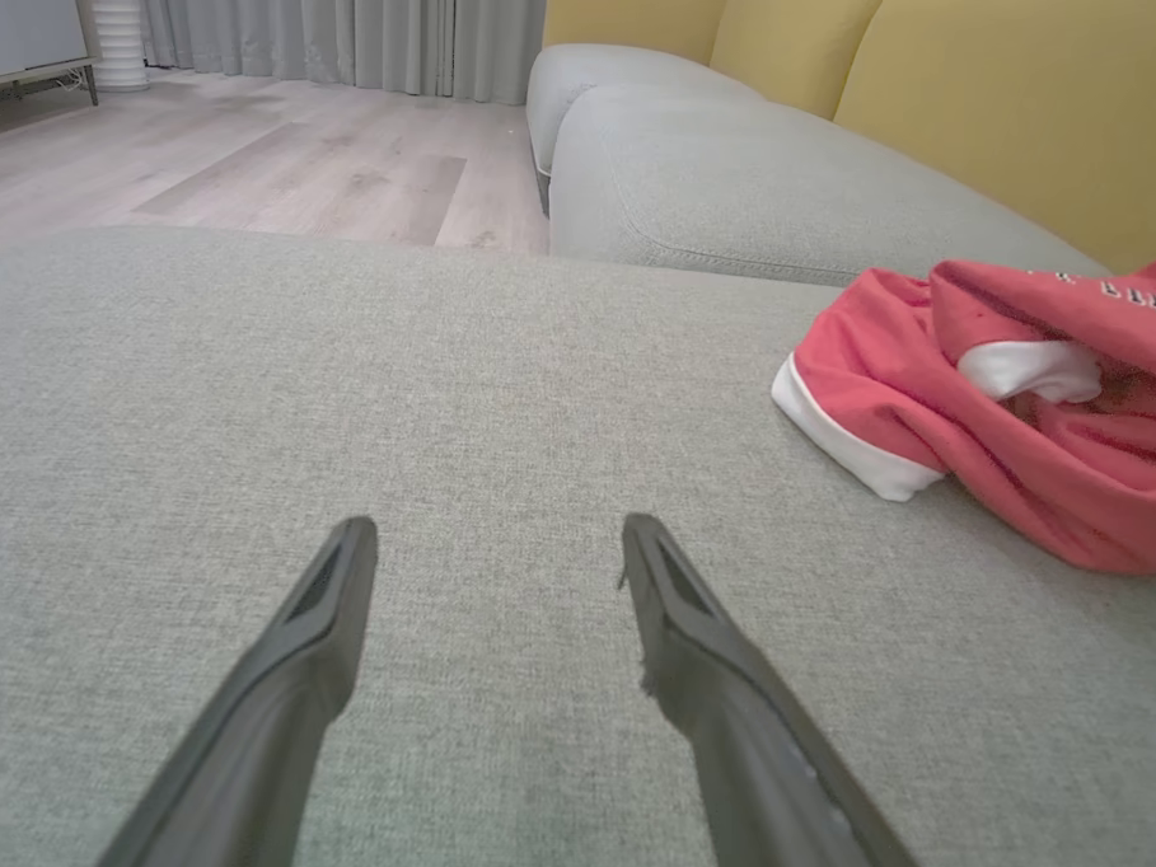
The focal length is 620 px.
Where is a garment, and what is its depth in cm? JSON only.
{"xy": [1080, 446], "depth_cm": 17.7}
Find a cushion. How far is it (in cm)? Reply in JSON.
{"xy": [64, 446], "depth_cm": 19.4}
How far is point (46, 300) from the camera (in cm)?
28.2
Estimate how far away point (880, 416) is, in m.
0.196
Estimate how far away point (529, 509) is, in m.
0.186
